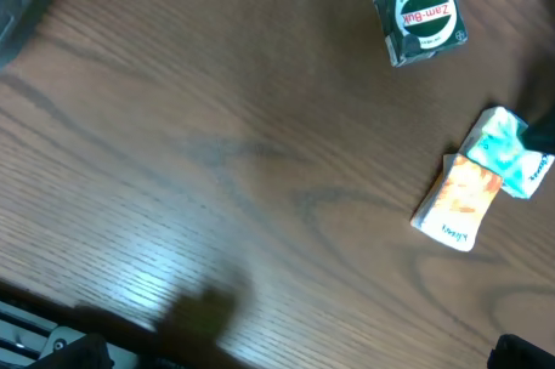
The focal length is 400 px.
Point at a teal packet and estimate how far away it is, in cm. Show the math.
Position in the image: (492, 146)
Opposite edges: (476, 122), (541, 180)
Apparent size = √((541 − 476)² + (180 − 122)²) = 87 px
Actual size ≈ 8.0 cm
Distance from the camera = focal length × actual size / apparent size = 400 × 8.0 / 87 = 36.8 cm
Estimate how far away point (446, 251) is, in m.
0.374
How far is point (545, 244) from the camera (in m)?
0.390
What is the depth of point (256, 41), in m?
0.332
